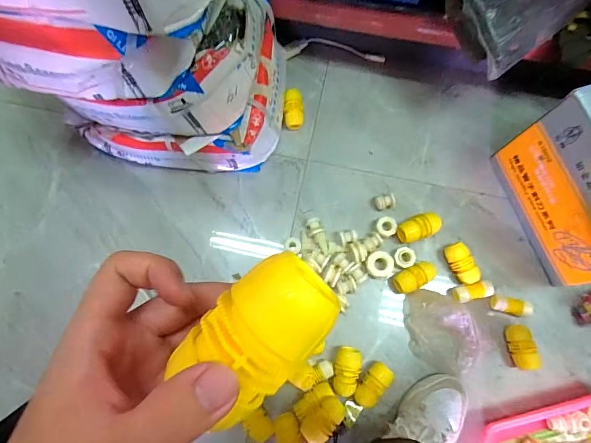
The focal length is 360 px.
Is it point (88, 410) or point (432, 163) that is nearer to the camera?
point (88, 410)

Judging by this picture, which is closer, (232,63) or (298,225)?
(232,63)

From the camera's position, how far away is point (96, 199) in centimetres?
74.8

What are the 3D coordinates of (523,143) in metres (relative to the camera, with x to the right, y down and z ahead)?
(0.418, -0.142, 0.652)

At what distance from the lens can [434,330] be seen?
2.221ft

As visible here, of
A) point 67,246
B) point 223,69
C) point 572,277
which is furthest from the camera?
point 67,246

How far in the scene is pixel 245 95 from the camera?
61.1cm

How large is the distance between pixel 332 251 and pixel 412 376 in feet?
0.904

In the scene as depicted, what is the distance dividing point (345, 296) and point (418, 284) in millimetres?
139

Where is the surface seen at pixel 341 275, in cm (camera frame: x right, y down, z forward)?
(9.0, 10.4, 69.1)

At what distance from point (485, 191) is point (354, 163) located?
0.918 ft

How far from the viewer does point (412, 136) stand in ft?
2.503

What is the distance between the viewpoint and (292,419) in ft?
2.050

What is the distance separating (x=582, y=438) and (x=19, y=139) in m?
1.237

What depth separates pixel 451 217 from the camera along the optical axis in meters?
0.739

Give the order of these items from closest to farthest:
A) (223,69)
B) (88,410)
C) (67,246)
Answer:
(88,410), (223,69), (67,246)

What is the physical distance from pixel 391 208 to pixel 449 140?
20.2 cm

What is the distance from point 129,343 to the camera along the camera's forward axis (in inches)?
6.39

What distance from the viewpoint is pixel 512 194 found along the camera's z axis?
736mm

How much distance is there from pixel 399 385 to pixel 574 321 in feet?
1.193

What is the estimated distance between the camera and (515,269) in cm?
72.6

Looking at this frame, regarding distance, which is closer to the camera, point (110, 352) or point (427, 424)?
point (110, 352)

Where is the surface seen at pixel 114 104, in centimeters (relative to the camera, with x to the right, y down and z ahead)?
(-26.9, -17.5, 53.1)
